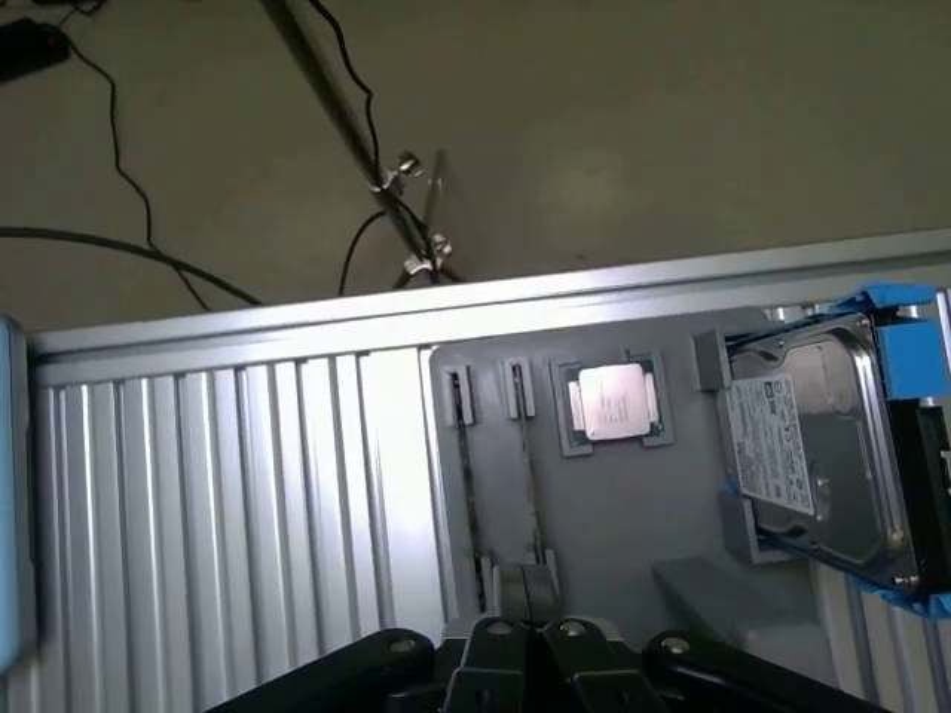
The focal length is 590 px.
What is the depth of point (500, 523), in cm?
34.6
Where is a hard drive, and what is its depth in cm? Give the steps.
Location: (837, 461)
Edge pixels: (818, 323), (854, 574)
Apparent size = sqrt((854 - 818)^2 + (574 - 323)^2) = 254 px
True size: about 9.9 cm
Depth = focal length * true size / apparent size = 590 * 9.9 / 254 = 23.0 cm
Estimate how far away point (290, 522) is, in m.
0.358
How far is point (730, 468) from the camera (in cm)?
33.5
